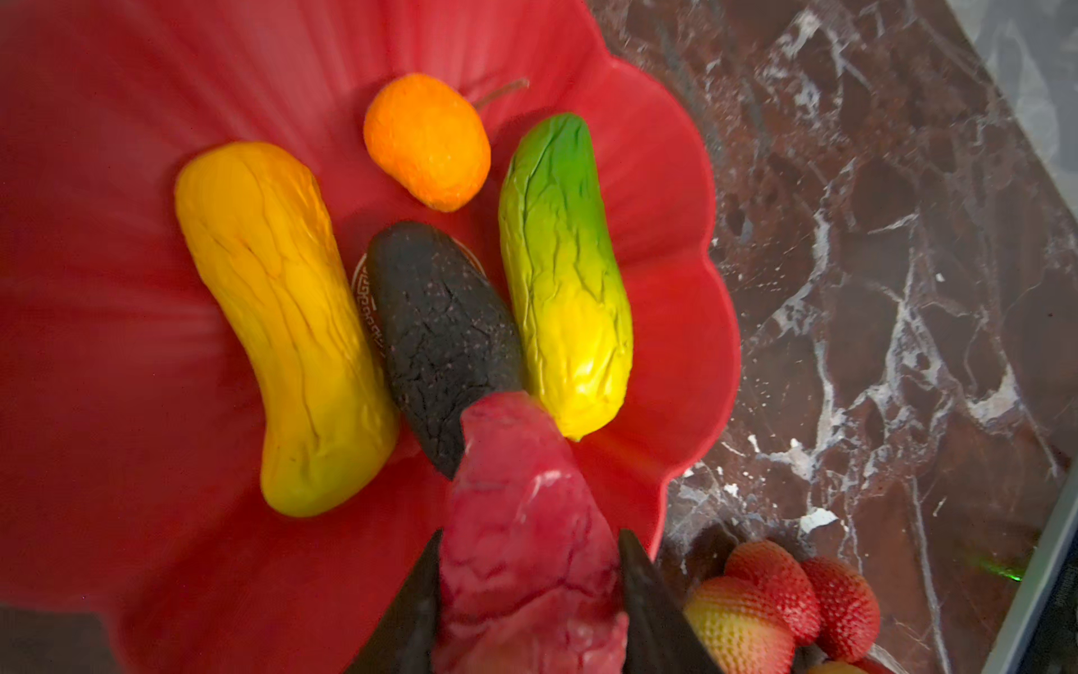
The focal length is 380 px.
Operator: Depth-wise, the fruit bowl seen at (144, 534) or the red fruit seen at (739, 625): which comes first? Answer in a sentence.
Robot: Of the fruit bowl seen at (144, 534) and the red fruit seen at (739, 625), the lower depth value goes to the fruit bowl.
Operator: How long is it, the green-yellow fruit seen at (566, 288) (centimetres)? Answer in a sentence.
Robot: At full length, the green-yellow fruit seen at (566, 288) measures close to 11.8 cm.
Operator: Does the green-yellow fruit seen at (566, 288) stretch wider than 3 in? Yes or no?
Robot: No.
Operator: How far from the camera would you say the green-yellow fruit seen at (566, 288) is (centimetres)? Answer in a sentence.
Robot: The distance between the lens and the green-yellow fruit seen at (566, 288) is 13.6 cm.
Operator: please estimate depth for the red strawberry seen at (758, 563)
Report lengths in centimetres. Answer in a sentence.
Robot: Along the camera's viewing axis, the red strawberry seen at (758, 563) is 17.6 cm out.
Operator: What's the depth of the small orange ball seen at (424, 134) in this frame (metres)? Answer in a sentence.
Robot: Looking through the camera, the small orange ball seen at (424, 134) is about 0.137 m away.
